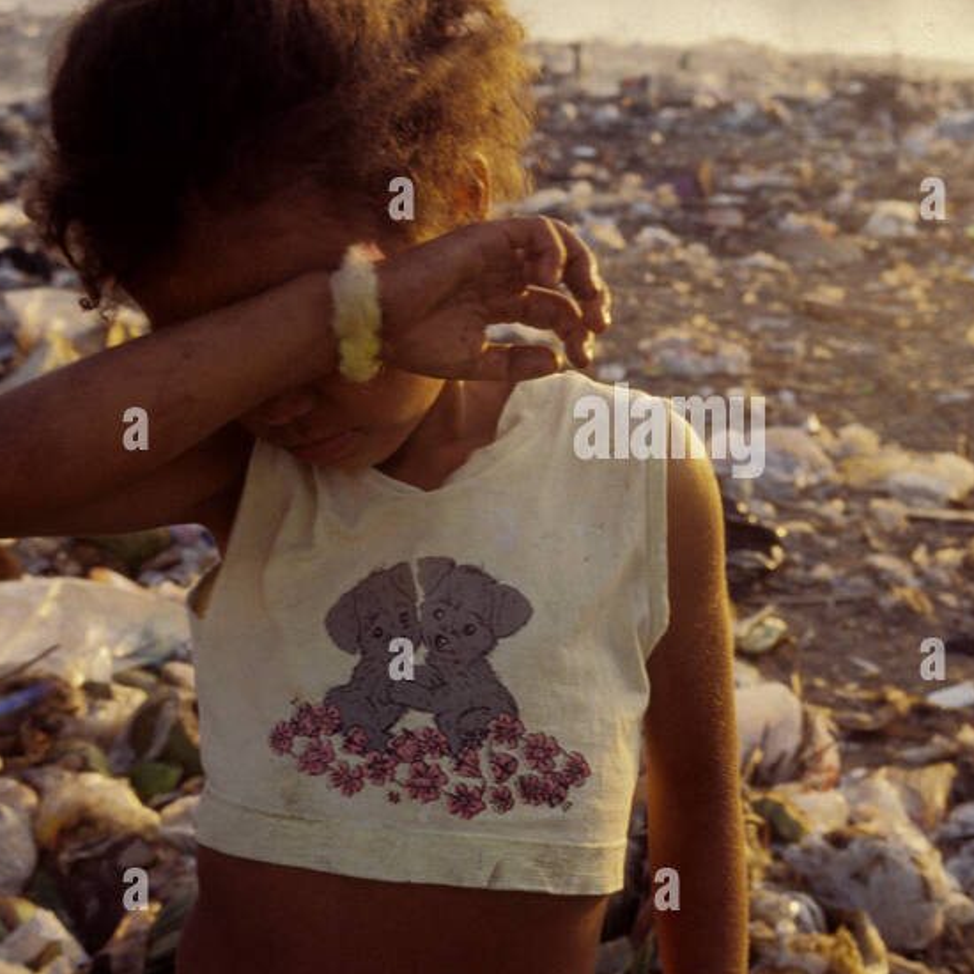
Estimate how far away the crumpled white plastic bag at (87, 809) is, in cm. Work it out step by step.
Endpoints: (34, 832), (159, 816)
Physical size: about 22.7 cm
Size in the image = sqrt((159 - 34)^2 + (832 - 816)^2) = 126 px
Focal length: about 1390 px
Depth = focal length * physical size / size in the image = 1390 * 22.7 / 126 = 250.4 cm
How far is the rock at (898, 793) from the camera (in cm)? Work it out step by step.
Endpoints: (841, 787), (956, 777)
Physical size: about 26.3 cm
Size in the image = sqrt((956 - 841)^2 + (787 - 777)^2) = 115 px
Depth = focal length * physical size / size in the image = 1390 * 26.3 / 115 = 317.9 cm
